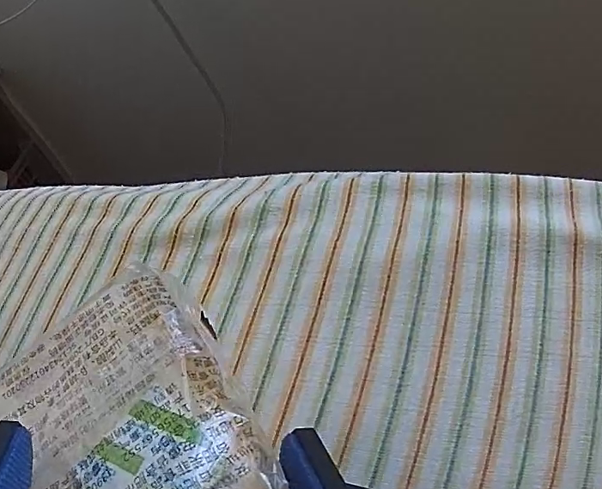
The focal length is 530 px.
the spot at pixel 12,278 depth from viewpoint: 19.4 cm
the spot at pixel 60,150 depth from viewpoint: 73.9 cm
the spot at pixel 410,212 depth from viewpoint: 17.1 cm
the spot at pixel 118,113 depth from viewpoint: 64.8 cm
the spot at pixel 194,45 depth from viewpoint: 53.9 cm
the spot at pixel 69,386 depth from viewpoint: 11.6 cm
